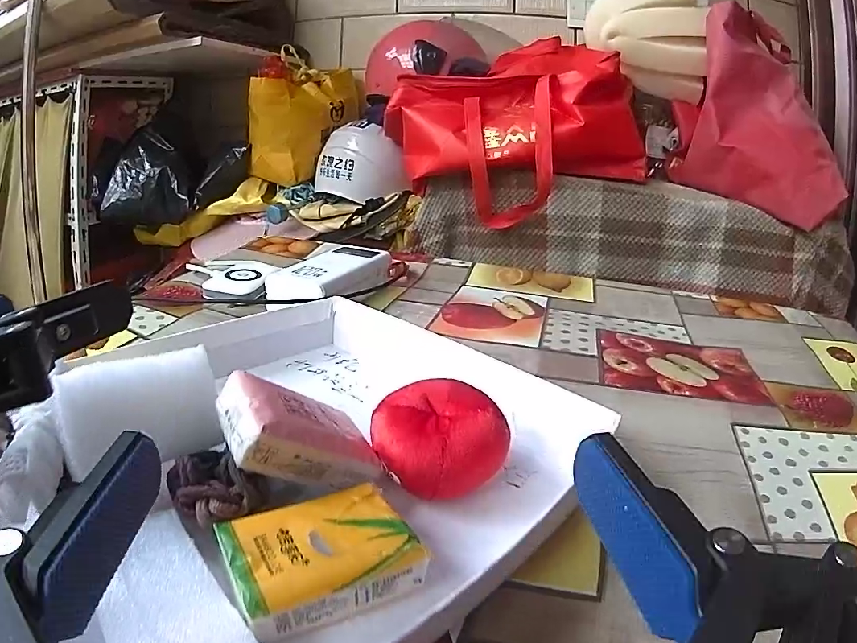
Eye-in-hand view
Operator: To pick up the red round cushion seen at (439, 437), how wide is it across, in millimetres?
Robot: 61
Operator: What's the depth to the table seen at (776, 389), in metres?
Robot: 0.314
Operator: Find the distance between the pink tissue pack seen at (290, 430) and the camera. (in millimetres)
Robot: 202
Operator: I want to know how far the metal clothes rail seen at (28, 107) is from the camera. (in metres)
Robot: 0.709
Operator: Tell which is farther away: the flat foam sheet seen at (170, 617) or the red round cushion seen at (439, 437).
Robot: red round cushion
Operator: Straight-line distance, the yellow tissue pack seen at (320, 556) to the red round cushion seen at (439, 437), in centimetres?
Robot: 8.1
